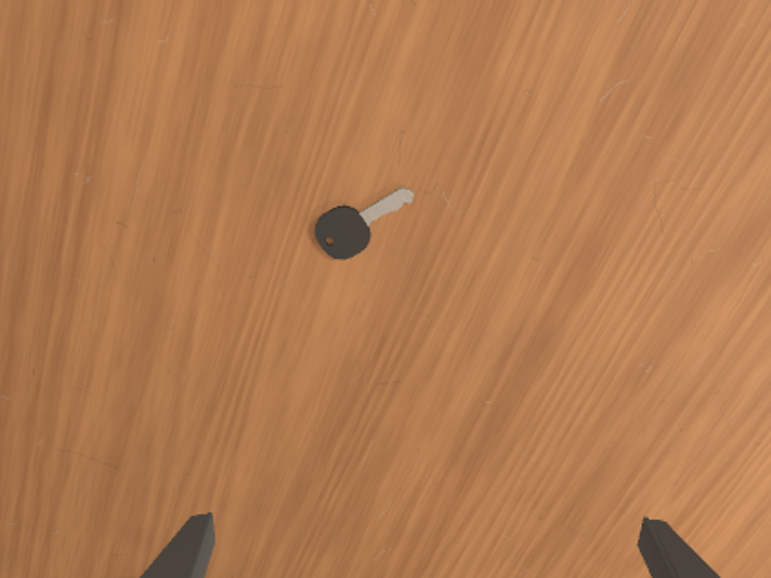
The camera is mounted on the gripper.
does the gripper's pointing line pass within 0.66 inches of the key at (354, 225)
no
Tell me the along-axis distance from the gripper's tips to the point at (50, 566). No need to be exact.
approximately 9 inches
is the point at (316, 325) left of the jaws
yes
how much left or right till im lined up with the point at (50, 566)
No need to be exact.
8 inches to the left
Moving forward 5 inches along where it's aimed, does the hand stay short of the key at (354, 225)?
yes
